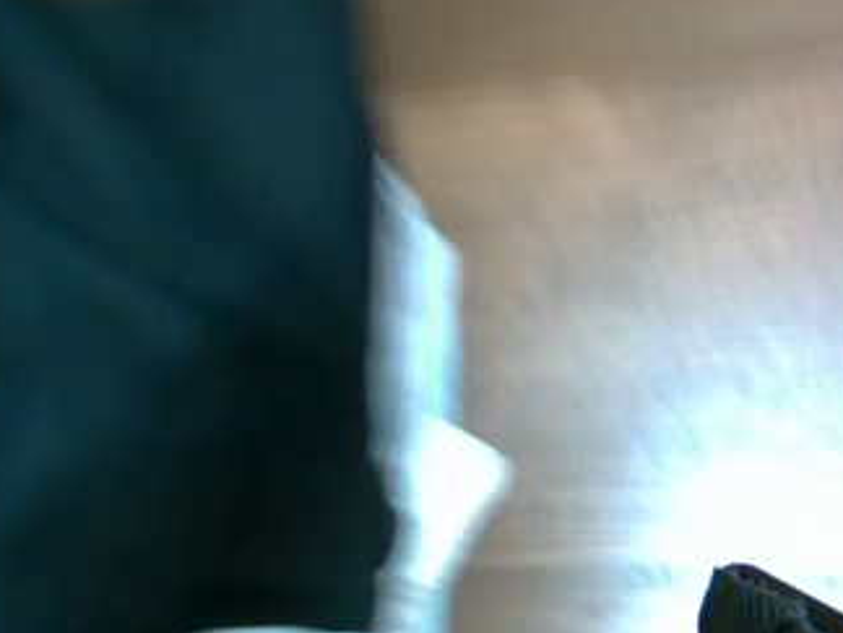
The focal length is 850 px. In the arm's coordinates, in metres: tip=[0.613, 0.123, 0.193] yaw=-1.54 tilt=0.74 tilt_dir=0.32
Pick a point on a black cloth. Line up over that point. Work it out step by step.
Black cloth: pixel (149, 467)
Spot straight below the gripper: (426, 547)
Gap right in the image ≈ -0.068 m
Gap up in the image ≈ 0.020 m
Image right, in the arm's axes = (cos(yaw), sin(yaw)) = (cos(-1.54), sin(-1.54)) = (0.031, -1.000)
Image up, in the arm's axes = (-sin(yaw), cos(yaw)) = (1.000, 0.031)
Move = gap right × image right + gap up × image up = -0.068 × (0.031, -1.000) + 0.020 × (1.000, 0.031) = (0.018, 0.069) m
New position = tip + move = (0.613, 0.123) + (0.018, 0.069) = (0.631, 0.192) m
Distance to move = √(0.018² + 0.069²) = 0.071 m
Lined up before moving (within 0.02 m)? 0.071 ≥ 0.02, so no
